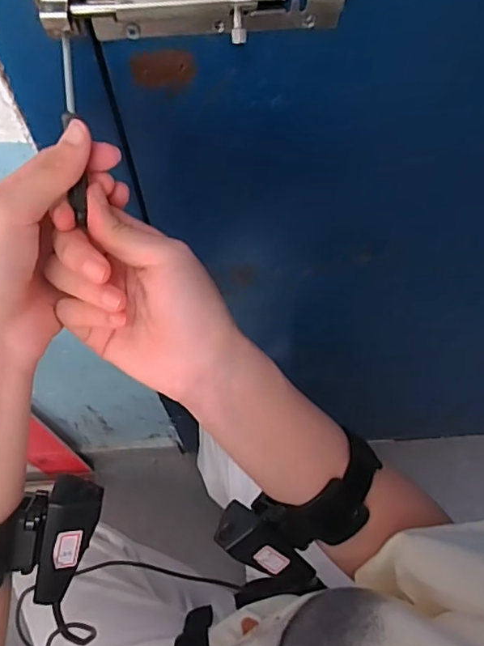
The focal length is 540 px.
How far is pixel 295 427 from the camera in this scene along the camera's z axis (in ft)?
0.998

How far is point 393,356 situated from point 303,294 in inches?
10.09

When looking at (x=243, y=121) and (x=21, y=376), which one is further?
(x=243, y=121)

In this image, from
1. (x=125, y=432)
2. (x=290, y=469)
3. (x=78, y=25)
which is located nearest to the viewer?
(x=78, y=25)

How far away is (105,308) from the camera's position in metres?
0.271

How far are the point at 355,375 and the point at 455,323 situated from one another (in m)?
0.258

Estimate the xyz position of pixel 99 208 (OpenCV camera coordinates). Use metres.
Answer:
(-0.072, -0.058, 0.274)

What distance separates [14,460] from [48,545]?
0.055 metres

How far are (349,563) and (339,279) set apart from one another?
0.871 m

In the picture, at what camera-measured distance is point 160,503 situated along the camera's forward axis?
43.87 inches

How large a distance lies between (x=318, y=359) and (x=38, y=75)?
0.932m

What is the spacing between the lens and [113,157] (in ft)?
0.904

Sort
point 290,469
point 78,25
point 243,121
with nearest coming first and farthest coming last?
point 78,25 → point 290,469 → point 243,121

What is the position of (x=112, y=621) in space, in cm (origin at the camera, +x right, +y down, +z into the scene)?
(-15.7, 36.2, 62.5)

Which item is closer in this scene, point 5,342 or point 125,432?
point 5,342

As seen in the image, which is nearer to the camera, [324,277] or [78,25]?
[78,25]

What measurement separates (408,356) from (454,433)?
0.681ft

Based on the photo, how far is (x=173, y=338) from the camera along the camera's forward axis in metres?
0.282

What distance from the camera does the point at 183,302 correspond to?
0.274 meters

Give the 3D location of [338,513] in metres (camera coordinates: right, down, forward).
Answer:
(0.059, 0.116, 0.319)

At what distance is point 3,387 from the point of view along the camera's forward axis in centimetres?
26.0

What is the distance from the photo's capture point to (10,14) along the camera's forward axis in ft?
0.885

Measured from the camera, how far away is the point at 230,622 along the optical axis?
0.483m
